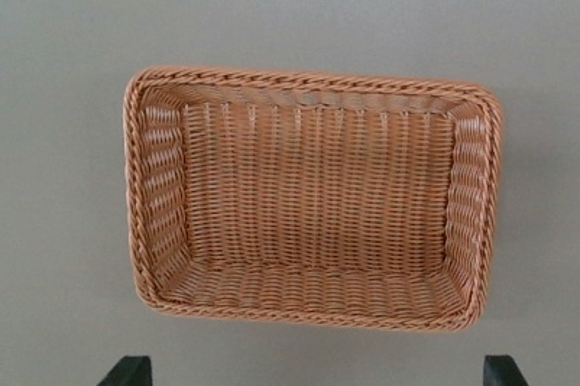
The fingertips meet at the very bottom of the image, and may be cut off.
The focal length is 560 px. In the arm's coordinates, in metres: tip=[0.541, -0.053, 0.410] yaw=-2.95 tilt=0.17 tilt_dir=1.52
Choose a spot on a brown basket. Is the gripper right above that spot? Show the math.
Brown basket: pixel (297, 197)
Spot straight below the gripper: (360, 117)
Offset right in the image ≈ -0.067 m
Offset up in the image ≈ -0.083 m
Image right, in the arm's axes = (cos(yaw), sin(yaw)) = (cos(-2.95), sin(-2.95)) = (-0.982, -0.190)
Image up, in the arm's axes = (-sin(yaw), cos(yaw)) = (0.190, -0.982)
Move = offset right × image right + offset up × image up = -0.067 × (-0.982, -0.190) + (-0.083) × (0.190, -0.982) = (0.050, 0.094) m
Target = tip + move = (0.541, -0.053) + (0.050, 0.094) = (0.591, 0.041) m
Length of the move = √(0.050² + 0.094²) = 0.106 m
Lined up (within 0.02 m)? 0.106 ≥ 0.02, so no
